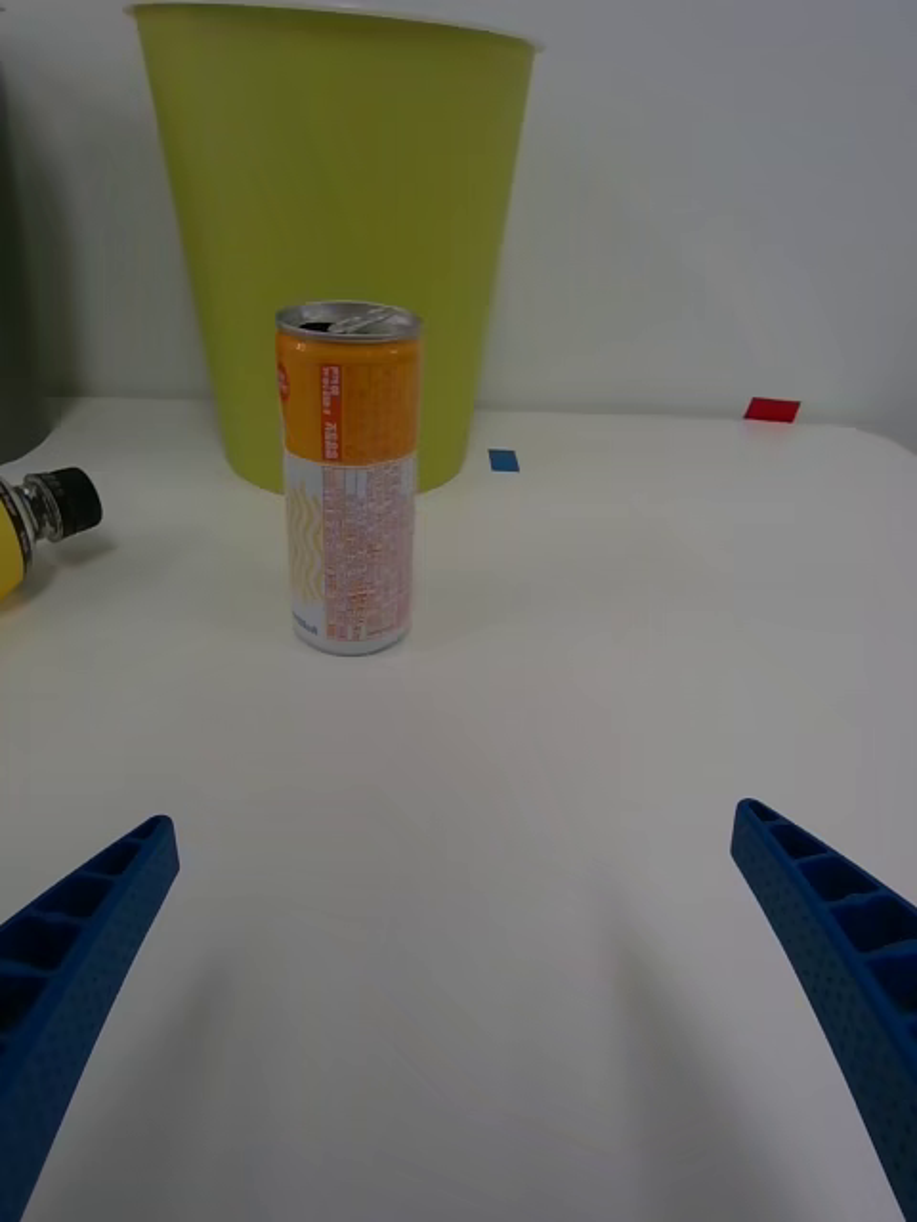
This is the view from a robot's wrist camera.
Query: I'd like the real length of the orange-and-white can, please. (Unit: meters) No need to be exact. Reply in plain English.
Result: I'd guess 0.14 m.
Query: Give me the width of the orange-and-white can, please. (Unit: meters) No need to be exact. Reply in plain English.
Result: About 0.05 m.
